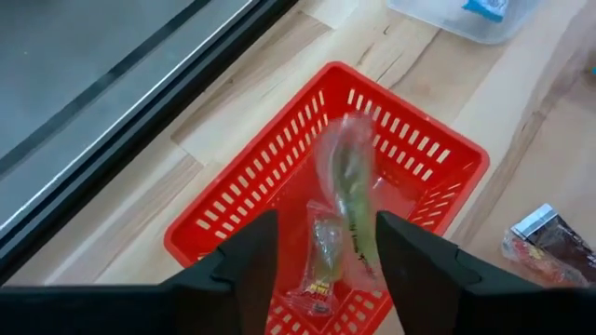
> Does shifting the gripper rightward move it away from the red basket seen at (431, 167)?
no
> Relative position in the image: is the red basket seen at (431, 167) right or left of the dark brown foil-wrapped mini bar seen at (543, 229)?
left
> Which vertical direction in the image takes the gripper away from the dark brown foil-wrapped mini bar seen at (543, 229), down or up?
up
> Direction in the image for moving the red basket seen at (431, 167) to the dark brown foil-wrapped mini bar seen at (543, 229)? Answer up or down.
down
